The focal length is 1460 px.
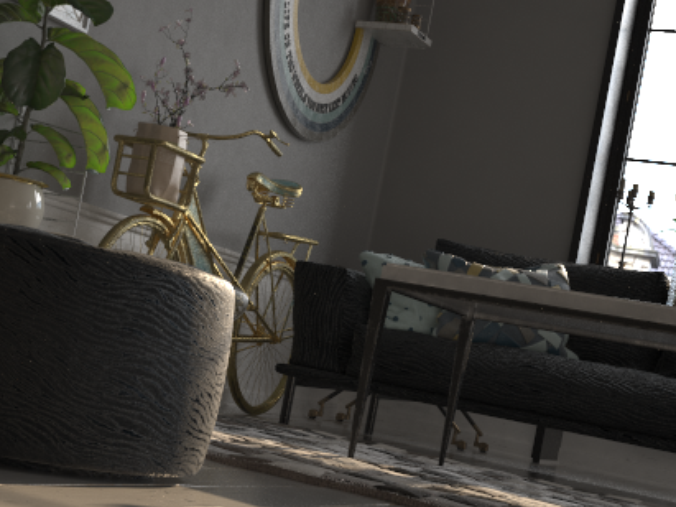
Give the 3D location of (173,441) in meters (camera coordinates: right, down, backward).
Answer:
(-0.25, 0.28, -2.18)

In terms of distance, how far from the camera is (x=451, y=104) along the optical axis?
6744mm

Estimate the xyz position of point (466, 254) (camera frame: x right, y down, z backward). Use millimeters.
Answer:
(472, 5, -5464)

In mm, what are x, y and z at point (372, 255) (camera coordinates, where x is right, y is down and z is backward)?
(119, 10, -5147)

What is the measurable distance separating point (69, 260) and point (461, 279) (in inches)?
63.0

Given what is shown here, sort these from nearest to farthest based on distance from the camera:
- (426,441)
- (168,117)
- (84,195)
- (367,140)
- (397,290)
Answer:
1. (397,290)
2. (84,195)
3. (168,117)
4. (426,441)
5. (367,140)

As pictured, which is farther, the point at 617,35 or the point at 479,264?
the point at 617,35

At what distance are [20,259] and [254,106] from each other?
3.61 m

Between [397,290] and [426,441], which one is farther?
[426,441]

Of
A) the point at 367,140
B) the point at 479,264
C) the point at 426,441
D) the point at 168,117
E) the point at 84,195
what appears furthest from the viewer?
the point at 367,140

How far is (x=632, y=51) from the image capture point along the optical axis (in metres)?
6.67

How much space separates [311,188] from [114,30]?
5.57 ft

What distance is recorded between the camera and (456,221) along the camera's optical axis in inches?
262

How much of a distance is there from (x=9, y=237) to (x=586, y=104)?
15.7ft

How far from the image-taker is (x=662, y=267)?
122 ft

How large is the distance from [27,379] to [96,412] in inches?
4.5

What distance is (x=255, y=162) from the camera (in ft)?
18.6

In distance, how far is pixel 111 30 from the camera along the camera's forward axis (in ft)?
15.1

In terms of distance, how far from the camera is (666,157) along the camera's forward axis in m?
37.7

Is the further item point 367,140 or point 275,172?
point 367,140

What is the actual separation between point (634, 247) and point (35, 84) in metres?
34.8

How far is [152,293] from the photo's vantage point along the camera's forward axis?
2.11 meters

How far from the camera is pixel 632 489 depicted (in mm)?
5519
